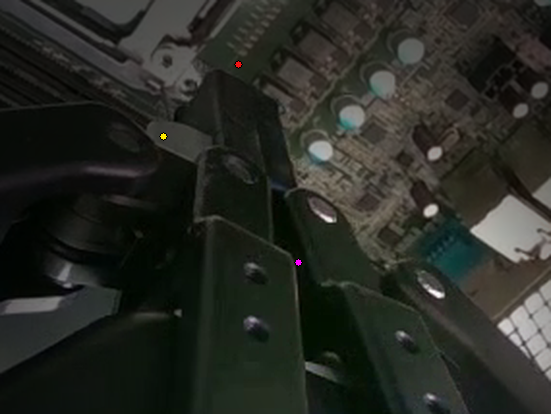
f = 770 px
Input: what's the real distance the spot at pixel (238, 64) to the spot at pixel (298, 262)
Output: Just about 5.3 inches.
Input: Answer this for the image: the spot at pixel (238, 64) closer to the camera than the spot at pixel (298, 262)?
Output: no
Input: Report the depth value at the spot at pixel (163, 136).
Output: That's 5.1 inches.
